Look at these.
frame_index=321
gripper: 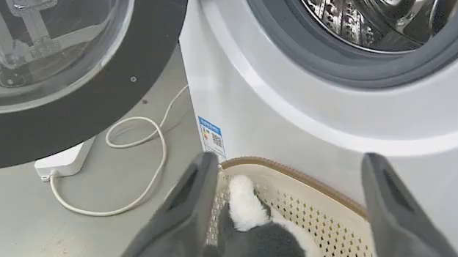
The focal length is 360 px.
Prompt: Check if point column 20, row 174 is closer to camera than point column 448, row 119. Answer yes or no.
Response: No

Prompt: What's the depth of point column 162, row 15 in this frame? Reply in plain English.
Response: I'd say 50.9 cm.

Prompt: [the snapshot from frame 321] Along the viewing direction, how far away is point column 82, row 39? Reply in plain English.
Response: The camera is 47.4 cm from point column 82, row 39.

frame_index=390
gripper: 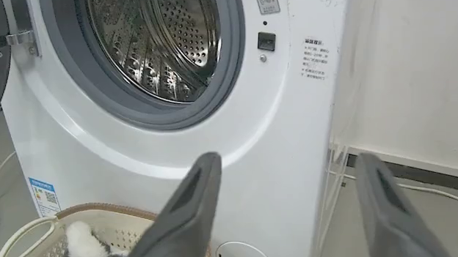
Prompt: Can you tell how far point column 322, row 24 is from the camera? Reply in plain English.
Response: Its depth is about 39.6 cm.

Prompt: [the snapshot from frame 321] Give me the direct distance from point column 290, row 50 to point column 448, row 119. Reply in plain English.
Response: I'd say 22.0 cm.

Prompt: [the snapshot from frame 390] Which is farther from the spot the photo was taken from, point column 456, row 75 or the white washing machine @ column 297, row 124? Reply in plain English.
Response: I think point column 456, row 75.

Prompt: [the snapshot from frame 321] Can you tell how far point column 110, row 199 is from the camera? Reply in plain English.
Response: Looks like 78.0 cm.

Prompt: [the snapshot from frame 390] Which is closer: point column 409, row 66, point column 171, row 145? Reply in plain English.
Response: Point column 171, row 145, by the look of it.

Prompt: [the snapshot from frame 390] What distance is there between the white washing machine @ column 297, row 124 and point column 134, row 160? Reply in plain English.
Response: 31.6 cm or so.

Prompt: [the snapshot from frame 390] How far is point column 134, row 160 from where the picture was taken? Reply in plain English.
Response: I'd estimate 64.7 cm.

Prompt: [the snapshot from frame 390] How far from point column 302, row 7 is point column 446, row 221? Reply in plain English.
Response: It's about 72.4 cm.

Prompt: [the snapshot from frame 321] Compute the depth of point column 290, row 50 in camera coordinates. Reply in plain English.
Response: About 48.1 cm from the camera.

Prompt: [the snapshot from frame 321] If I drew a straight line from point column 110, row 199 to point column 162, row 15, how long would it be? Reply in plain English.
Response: Around 43.4 cm.

